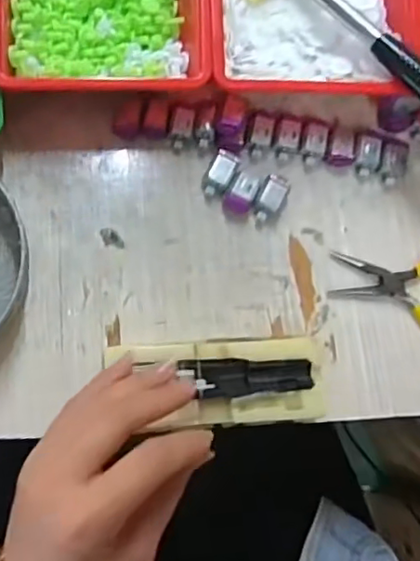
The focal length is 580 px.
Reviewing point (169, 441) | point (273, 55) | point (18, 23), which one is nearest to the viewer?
point (169, 441)

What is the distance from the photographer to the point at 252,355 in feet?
1.237

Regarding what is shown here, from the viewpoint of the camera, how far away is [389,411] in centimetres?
41.5

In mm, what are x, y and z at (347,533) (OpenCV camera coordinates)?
(100, 189, 488)

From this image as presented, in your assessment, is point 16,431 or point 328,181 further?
point 328,181

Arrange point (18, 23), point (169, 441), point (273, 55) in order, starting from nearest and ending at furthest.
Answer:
1. point (169, 441)
2. point (18, 23)
3. point (273, 55)

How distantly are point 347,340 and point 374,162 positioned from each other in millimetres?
129

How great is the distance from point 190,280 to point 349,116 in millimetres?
181

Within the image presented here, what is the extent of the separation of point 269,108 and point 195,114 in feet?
0.201

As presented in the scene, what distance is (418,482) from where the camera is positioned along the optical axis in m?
0.947

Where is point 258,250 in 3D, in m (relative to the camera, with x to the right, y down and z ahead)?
(0.033, -0.022, 0.415)

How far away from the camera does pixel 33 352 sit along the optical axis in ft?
1.224

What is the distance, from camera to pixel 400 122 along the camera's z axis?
1.453 ft

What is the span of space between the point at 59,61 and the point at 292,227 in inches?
7.87

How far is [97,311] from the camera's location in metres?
0.385

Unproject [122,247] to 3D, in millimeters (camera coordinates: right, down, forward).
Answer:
(-61, -23, 395)

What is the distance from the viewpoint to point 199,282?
40.2 cm

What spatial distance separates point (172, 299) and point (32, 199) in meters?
0.119

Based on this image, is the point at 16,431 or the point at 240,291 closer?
the point at 16,431

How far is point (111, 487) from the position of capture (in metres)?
0.262

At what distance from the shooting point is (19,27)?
0.361m

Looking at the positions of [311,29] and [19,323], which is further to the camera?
[311,29]

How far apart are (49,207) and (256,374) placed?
0.177 meters
